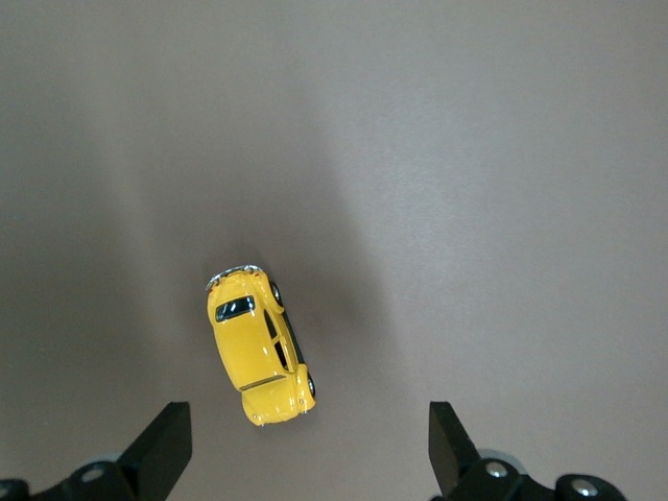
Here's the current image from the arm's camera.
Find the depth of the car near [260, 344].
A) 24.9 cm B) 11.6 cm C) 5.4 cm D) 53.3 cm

A

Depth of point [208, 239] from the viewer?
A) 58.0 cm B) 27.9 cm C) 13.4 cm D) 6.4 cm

B

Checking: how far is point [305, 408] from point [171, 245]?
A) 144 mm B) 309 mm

A

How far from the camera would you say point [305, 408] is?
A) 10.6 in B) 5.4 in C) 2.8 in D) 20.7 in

A

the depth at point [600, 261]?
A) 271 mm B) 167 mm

A

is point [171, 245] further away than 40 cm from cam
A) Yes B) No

B

